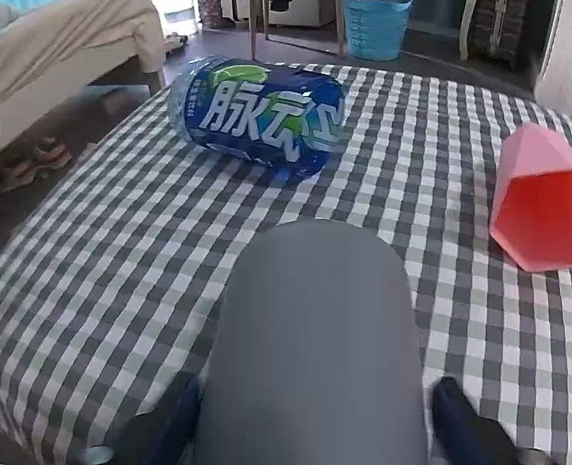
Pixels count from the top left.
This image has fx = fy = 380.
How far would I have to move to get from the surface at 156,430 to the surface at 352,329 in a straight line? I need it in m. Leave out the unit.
0.057

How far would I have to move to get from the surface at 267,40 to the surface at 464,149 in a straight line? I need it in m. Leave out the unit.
2.167

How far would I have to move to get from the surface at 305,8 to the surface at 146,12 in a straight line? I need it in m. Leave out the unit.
1.237

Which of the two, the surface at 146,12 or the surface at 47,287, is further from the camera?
surface at 146,12

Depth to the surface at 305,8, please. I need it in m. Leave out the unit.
2.222

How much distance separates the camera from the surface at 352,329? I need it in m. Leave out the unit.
0.100

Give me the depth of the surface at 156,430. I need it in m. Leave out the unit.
0.078

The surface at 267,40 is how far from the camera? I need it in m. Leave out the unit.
2.127

